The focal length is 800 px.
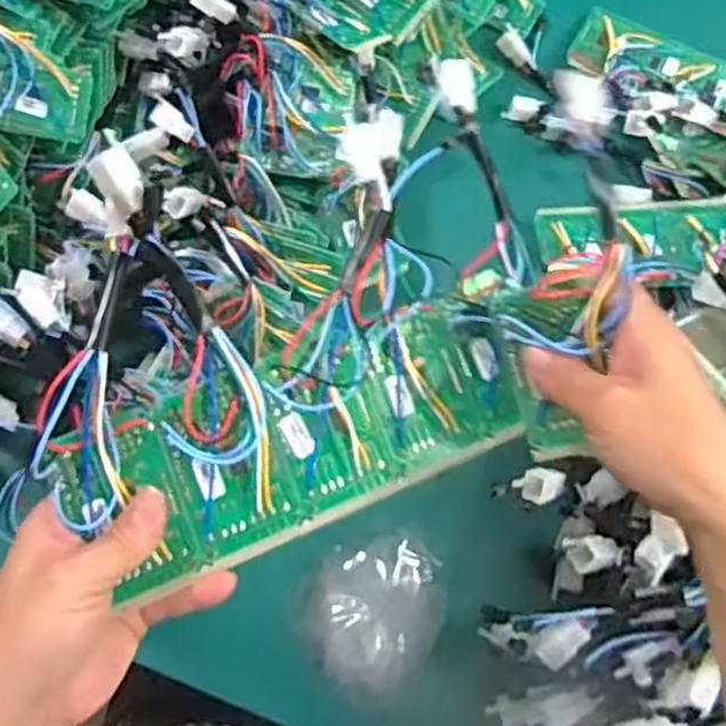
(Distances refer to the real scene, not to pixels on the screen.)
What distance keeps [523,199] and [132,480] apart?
0.400m

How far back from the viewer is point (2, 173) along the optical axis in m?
0.523

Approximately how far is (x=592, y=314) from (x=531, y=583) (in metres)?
0.277

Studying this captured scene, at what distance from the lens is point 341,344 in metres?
0.386

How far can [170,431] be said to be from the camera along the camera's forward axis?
366 mm

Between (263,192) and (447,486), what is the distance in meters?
0.247

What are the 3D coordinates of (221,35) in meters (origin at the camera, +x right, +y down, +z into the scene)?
(-0.110, -0.254, 0.578)

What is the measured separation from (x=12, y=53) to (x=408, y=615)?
1.491 feet

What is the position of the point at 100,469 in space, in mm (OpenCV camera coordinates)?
(-115, 43, 355)

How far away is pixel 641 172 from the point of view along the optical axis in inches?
25.58

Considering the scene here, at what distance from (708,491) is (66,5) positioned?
520mm

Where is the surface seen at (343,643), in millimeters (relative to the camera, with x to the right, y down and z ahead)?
(-15, 176, 561)

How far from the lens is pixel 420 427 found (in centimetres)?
40.3

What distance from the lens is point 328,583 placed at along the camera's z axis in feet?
1.859

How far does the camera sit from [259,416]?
373 mm

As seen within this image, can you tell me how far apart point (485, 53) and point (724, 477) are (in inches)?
18.48

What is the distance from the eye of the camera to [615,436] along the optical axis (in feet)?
1.090

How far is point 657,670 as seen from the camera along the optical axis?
1.602 ft
